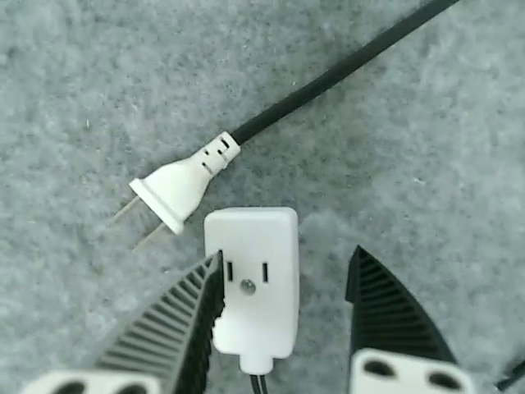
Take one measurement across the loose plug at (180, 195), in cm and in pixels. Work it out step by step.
Physical span: about 1.9 cm
Endpoints: (165, 165), (191, 214)
Span in pixels = sqrt((191 - 165)^2 + (214 - 165)^2) = 55 px
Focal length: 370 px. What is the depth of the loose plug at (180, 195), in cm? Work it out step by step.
Distance from the camera = focal length * physical span / span in pixels = 370 * 1.9 / 55 = 12.8 cm
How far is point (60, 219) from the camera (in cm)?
13.2
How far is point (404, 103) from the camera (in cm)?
14.2
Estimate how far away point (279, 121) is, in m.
0.137
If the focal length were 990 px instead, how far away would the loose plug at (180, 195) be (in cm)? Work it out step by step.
Distance from the camera = focal length * physical span / span in pixels = 990 * 1.9 / 55 = 34.2 cm
